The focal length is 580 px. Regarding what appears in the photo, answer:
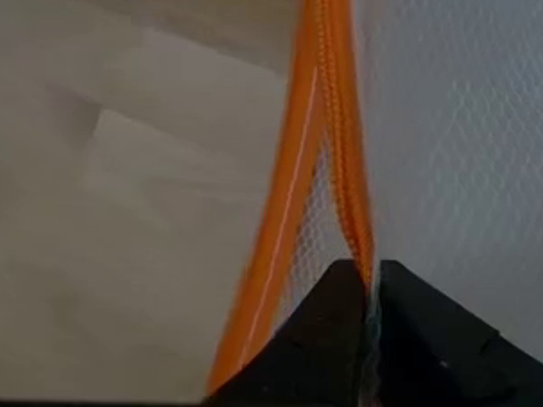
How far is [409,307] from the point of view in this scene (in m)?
0.081

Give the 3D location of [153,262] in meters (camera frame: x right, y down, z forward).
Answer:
(-0.053, 0.027, 0.270)

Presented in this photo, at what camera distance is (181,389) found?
26.5cm

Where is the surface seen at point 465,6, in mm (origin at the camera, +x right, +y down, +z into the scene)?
(69, -70, 199)

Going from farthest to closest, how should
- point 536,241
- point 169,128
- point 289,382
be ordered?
1. point 169,128
2. point 536,241
3. point 289,382

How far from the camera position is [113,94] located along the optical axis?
27.8 centimetres

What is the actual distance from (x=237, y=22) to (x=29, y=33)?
0.115 m

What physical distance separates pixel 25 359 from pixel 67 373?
2.5 centimetres

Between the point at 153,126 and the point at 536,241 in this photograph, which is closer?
the point at 536,241

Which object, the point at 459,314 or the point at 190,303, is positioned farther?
the point at 190,303

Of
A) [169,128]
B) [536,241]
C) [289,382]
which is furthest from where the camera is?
[169,128]

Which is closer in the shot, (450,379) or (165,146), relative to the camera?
(450,379)

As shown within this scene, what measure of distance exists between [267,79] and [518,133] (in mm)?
107

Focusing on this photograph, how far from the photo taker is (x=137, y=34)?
0.895ft

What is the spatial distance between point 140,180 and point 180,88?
46 millimetres

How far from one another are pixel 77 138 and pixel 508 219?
0.655 ft

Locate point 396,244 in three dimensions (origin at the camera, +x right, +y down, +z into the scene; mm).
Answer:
(46, 15, 210)

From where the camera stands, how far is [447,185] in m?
0.202

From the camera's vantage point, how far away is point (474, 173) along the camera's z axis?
0.199 meters

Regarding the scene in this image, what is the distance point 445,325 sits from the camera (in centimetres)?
7.5

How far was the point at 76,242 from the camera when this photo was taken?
28.6 cm

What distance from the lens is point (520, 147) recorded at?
0.193 m
